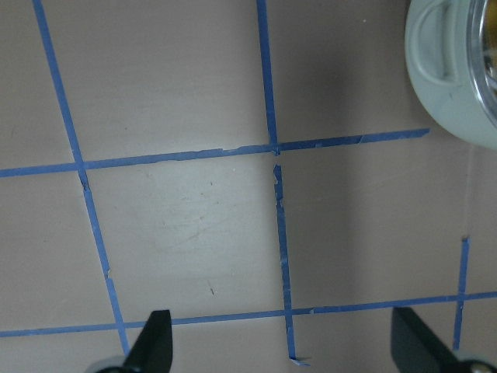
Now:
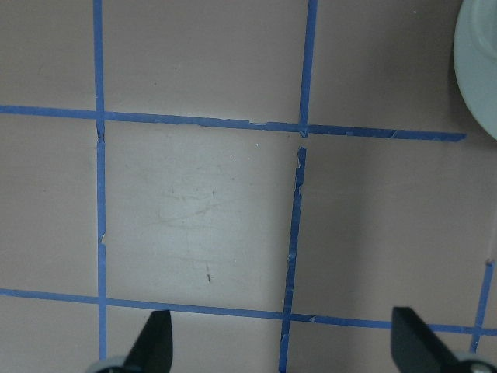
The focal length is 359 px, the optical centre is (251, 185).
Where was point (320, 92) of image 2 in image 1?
[285, 112]
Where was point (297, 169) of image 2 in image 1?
[275, 185]
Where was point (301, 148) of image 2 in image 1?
[276, 166]
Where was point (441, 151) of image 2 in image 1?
[408, 147]
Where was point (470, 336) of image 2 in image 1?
[455, 302]
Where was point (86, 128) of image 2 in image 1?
[70, 180]
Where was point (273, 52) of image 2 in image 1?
[233, 80]
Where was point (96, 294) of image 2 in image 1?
[114, 321]
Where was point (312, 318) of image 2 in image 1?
[311, 310]
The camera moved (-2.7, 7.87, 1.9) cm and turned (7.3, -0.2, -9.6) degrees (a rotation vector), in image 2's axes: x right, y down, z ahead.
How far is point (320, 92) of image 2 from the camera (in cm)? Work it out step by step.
Match in image 1: (285, 112)
Lens distortion: small
Corrected for the turn = (285, 112) rotated by (-7.3, 0.2, 9.6) degrees = (293, 165)
Disparity in y = 165 - 92 = 73 px
Pixels from centre = 165 - 185 = -20 px
Depth = (focal length * move down - pixels from centre * move ahead) / disparity = (359 * 7.87 - (-20) * 1.9) / 73 = (2825.33 - (-38)) / 73 = 2863.33 / 73 = 39.2 cm
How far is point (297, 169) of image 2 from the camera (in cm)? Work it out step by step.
Match in image 1: (275, 185)
Lens distortion: small
Corrected for the turn = (275, 185) rotated by (-7.3, 0.2, 9.6) degrees = (272, 235)
Disparity in y = 235 - 169 = 66 px
Pixels from centre = 235 - 185 = 50 px
Depth = (focal length * move down - pixels from centre * move ahead) / disparity = (359 * 7.87 - 50 * 1.9) / 66 = (2825.33 - 95) / 66 = 2730.33 / 66 = 41.4 cm
